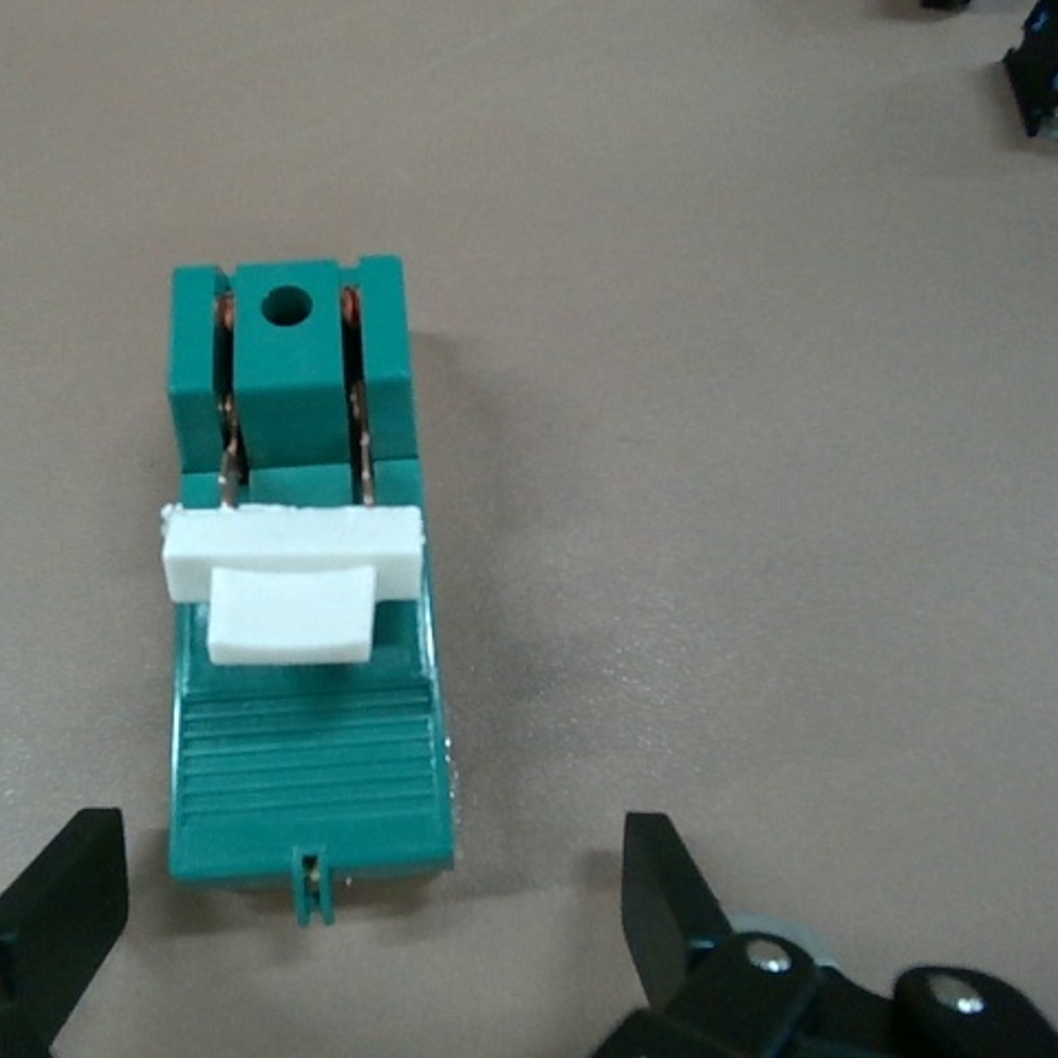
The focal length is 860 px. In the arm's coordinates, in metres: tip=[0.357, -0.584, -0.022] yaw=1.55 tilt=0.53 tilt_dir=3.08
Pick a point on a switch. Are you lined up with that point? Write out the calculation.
Switch: pixel (307, 752)
Where the gripper would land: (374, 861)
Error right in the image ≈ -0.009 m
Error up in the image ≈ 0.013 m
Image right, in the arm's axes = (cos(yaw), sin(yaw)) = (cos(1.55), sin(1.55)) = (0.021, 1.000)
Image up, in the arm's axes = (-sin(yaw), cos(yaw)) = (-1.000, 0.021)
Move = error right · image right + error up · image up = -0.009 · (0.021, 1.000) + 0.013 · (-1.000, 0.021) = (-0.013, -0.009) m
New position = tip + move = (0.357, -0.584) + (-0.013, -0.009) = (0.344, -0.593) m
Length of the move = √((-0.013)² + (-0.009)²) = 0.016 m
Lined up (within 0.02 m)? 0.016 < 0.02, so yes
